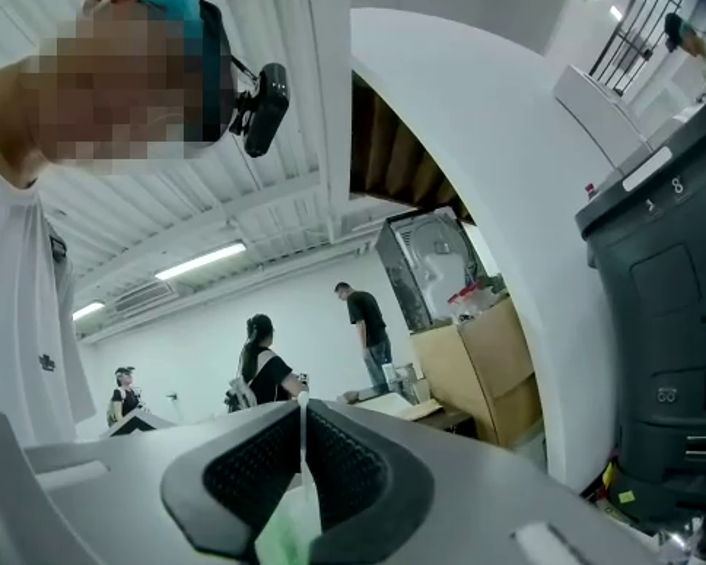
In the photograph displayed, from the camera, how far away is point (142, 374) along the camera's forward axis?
2.571 m

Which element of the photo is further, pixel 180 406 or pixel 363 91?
pixel 180 406

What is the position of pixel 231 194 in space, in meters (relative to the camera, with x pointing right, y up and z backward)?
(-1.172, 0.893, -1.897)

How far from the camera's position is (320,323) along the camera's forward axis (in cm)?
318.0

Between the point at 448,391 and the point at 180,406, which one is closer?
the point at 448,391

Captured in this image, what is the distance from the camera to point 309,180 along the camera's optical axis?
207.4 centimetres

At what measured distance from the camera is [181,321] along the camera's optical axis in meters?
2.958

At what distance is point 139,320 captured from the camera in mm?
2581

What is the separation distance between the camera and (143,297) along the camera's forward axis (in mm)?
2458

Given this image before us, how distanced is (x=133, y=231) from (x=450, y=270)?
301.1 cm

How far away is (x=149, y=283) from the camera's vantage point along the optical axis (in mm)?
2461

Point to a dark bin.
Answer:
[689,349]

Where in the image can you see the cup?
[288, 551]

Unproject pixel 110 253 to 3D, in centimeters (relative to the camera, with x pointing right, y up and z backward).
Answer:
(-283.6, 40.5, -165.8)

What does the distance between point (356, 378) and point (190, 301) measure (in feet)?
9.262

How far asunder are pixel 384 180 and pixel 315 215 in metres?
0.985

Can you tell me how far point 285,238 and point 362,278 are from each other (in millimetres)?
1311

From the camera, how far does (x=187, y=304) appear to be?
284.9 cm

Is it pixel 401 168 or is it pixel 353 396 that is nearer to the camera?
pixel 353 396
